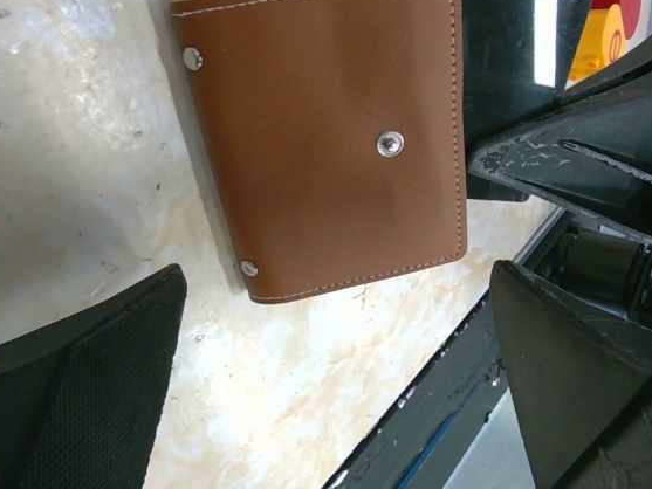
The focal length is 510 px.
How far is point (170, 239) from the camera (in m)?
0.16
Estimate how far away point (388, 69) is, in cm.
15.1
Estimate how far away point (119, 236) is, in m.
0.15
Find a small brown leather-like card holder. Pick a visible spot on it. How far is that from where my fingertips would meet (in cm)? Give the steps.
Where the fingertips would meet: at (340, 274), depth ~ 14.9 cm
Small brown leather-like card holder: at (323, 56), depth ~ 14.6 cm
Ahead = object depth - fingertip depth = 14.6 - 14.9 = -0.3 cm
Right of the fingertips ~ -0.5 cm
Down from the fingertips ~ -6.3 cm
Straight-line distance = sqrt(ahead**2 + right**2 + down**2) = sqrt((-0.3)**2 + (-0.5)**2 + (-6.3)**2) = 6.3 cm
